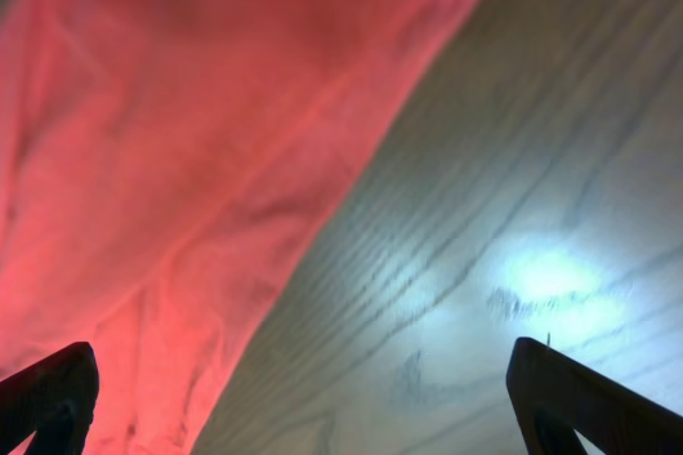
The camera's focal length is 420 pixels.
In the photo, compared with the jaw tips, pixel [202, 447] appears lower.
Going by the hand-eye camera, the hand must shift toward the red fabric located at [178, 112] up.
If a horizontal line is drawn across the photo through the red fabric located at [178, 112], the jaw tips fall below it.
